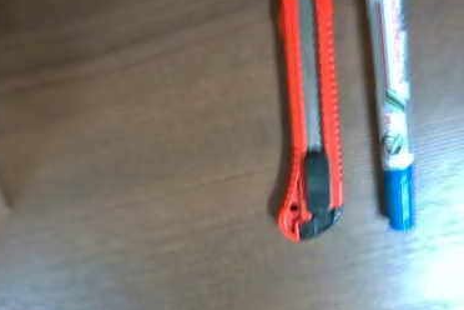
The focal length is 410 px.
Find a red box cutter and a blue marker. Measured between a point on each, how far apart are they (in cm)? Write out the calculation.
Red box cutter: at (309, 213), depth ~ 22.6 cm
Blue marker: at (396, 140), depth ~ 20.9 cm
Difference in the image plane ~ 5.7 cm
Depth difference = 22.6 - 20.9 = 1.7 cm
Total distance = sqrt(difference in the image plane**2 + depth difference**2) = sqrt(5.7**2 + 1.7**2) = 5.9 cm
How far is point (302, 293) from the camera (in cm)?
25.6
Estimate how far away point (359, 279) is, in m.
0.253
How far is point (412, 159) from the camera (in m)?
0.215
